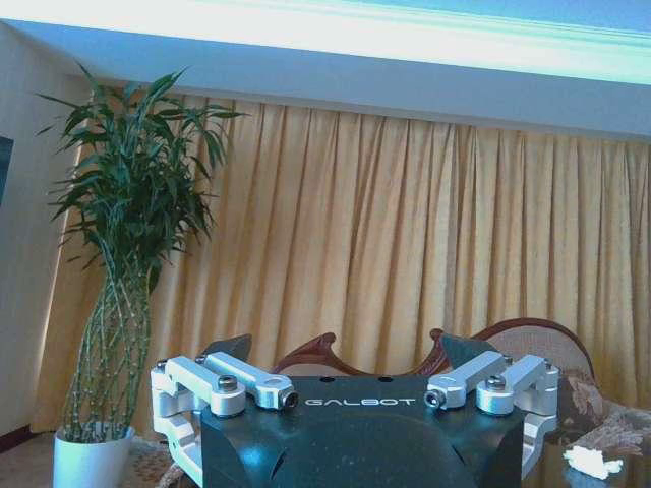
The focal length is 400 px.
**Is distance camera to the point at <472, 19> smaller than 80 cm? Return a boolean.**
false

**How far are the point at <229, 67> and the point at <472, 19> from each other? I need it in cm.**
130

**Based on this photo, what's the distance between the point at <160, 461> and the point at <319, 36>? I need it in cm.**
252

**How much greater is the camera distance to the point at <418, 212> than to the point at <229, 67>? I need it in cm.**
45

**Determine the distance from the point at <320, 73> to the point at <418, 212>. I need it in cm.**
109

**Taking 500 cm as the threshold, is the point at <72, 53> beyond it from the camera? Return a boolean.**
false

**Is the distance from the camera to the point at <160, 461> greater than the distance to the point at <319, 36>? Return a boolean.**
true

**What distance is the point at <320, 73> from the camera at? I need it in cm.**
219

